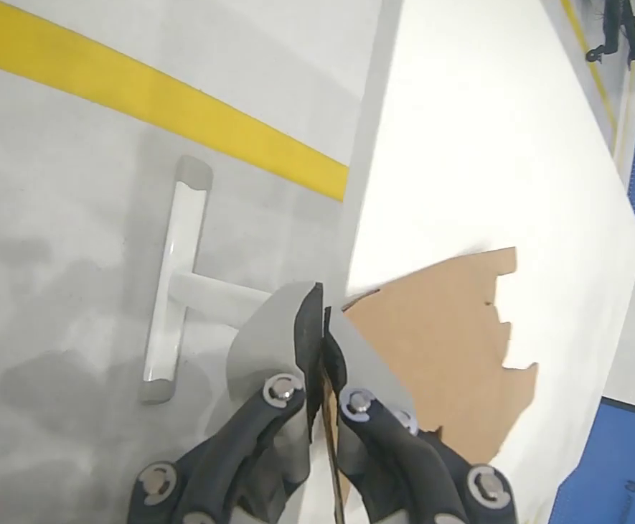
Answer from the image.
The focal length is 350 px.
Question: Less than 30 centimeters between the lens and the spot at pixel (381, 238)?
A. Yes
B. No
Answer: A

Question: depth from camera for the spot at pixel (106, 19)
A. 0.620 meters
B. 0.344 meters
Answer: A

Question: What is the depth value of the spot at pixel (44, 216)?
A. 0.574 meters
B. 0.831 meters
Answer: A

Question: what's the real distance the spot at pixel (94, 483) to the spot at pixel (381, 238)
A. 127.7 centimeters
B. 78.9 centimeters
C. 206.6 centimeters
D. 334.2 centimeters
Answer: B

